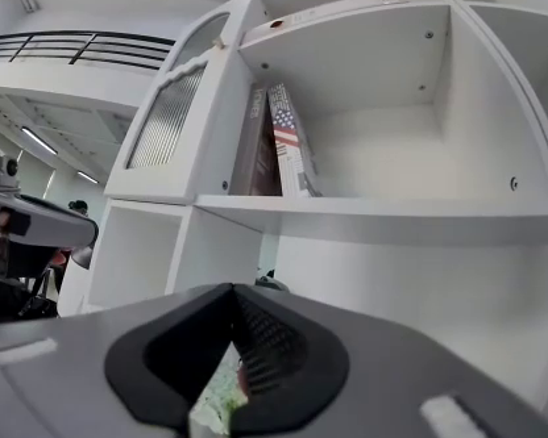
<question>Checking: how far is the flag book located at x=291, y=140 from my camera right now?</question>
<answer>29.2 cm</answer>
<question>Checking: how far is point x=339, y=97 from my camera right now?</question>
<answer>40.9 cm</answer>
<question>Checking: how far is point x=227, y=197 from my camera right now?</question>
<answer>22.6 cm</answer>
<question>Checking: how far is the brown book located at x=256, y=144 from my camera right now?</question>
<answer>31.7 cm</answer>
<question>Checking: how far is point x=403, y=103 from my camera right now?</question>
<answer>38.4 cm</answer>
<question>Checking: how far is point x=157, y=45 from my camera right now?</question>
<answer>178.5 cm</answer>
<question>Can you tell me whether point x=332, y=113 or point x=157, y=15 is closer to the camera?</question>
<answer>point x=332, y=113</answer>
